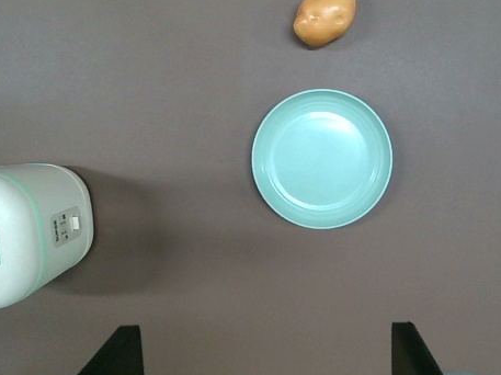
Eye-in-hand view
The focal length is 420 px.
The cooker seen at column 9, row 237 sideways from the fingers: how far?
For the cooker seen at column 9, row 237: 0.310 metres left.

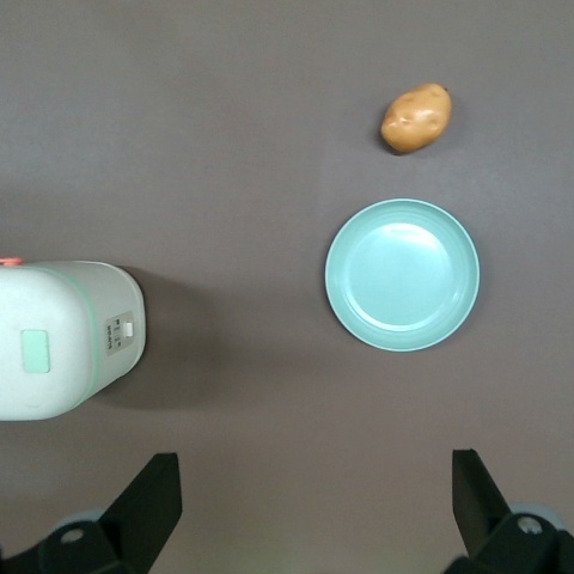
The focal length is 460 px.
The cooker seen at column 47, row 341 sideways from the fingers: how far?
For the cooker seen at column 47, row 341: 0.293 metres left.

